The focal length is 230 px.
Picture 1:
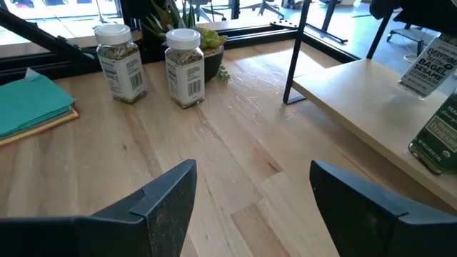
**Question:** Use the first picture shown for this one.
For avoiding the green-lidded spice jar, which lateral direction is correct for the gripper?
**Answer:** left

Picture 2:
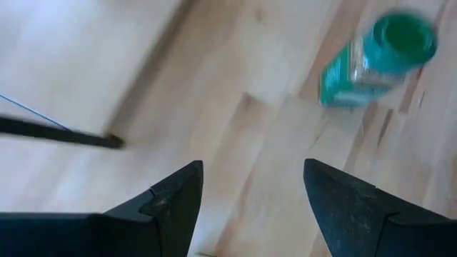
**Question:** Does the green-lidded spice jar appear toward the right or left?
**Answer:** right

